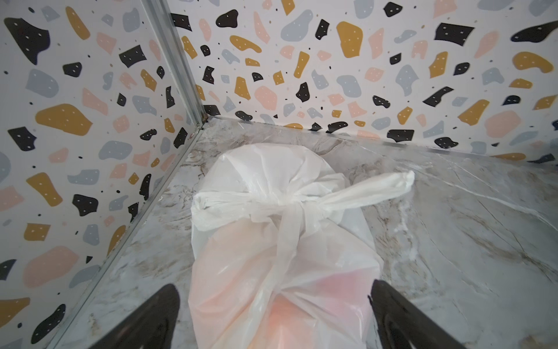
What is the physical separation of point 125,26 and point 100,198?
287mm

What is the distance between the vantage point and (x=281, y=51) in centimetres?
39.8

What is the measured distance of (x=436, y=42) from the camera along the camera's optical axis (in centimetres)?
33.2

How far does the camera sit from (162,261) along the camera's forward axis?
324mm

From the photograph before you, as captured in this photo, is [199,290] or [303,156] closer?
[199,290]

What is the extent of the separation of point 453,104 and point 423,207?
211mm

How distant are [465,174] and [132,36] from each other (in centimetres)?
69.4

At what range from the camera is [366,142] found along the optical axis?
46.7cm

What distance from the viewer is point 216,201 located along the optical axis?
0.921 ft

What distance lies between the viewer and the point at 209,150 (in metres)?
0.464

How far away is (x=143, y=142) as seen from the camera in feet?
1.364

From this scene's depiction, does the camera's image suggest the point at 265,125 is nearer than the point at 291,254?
No

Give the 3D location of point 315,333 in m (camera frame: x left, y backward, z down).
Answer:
(-0.044, -0.216, 0.153)

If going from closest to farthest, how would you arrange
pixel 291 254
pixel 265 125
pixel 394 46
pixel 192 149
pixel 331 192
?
pixel 291 254 < pixel 331 192 < pixel 394 46 < pixel 192 149 < pixel 265 125

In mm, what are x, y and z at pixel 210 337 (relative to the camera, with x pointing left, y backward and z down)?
(73, -222, 162)

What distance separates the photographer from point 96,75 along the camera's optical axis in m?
0.314

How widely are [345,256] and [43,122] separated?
431mm

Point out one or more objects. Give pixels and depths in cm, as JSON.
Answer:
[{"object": "thin white crinkly plastic bag", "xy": [287, 241], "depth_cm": 23.2}]
